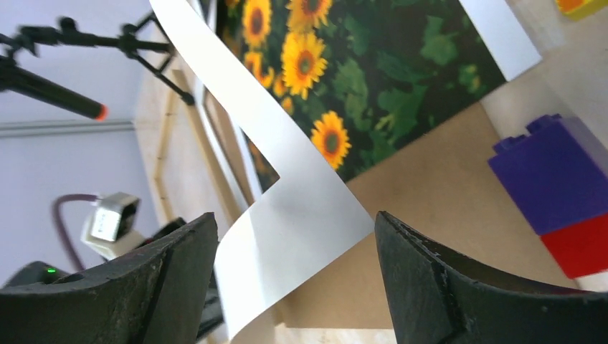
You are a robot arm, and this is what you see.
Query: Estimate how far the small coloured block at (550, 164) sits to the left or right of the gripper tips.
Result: Right: 10 centimetres
